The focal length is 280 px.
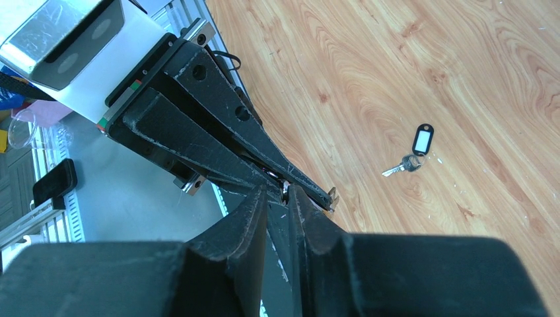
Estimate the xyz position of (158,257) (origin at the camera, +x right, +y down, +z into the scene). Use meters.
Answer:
(-0.014, 0.012, 0.033)

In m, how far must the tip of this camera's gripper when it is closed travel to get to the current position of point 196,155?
0.041

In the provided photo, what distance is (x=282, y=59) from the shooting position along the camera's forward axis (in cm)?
51.5

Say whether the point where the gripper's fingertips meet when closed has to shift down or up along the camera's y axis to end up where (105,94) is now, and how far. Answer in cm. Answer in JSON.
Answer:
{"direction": "up", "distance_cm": 4.8}

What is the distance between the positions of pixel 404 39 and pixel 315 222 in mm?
446

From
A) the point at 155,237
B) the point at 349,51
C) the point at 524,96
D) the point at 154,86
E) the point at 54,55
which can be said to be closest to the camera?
the point at 54,55

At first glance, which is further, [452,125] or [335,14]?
[335,14]

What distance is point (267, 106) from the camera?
50.9cm

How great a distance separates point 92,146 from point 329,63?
562 mm

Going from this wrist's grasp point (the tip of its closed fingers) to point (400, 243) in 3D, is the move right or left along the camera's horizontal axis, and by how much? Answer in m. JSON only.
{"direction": "right", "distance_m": 0.021}

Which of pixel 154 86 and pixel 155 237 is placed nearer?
pixel 154 86

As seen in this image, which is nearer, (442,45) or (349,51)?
(442,45)

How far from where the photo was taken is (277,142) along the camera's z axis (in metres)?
0.489

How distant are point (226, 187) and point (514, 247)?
0.369m

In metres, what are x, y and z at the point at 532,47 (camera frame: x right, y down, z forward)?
(0.343, -0.147, 0.377)

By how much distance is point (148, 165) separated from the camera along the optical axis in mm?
581

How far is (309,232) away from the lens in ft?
0.275

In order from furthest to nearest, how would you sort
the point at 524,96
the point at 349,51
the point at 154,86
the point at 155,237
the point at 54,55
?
1. the point at 155,237
2. the point at 349,51
3. the point at 524,96
4. the point at 154,86
5. the point at 54,55

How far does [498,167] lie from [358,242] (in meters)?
0.434

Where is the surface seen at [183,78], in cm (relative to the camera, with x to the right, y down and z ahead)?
(-4.5, -3.7, 13.5)

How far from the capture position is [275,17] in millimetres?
537

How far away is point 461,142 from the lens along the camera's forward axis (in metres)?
0.387

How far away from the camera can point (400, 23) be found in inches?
17.58

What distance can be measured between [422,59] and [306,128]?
0.204 meters

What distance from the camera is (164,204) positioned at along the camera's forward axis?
54.9 centimetres

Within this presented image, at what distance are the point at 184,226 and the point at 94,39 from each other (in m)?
0.453

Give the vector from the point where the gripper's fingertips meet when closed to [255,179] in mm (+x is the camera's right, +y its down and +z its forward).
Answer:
(-7, -5, 15)
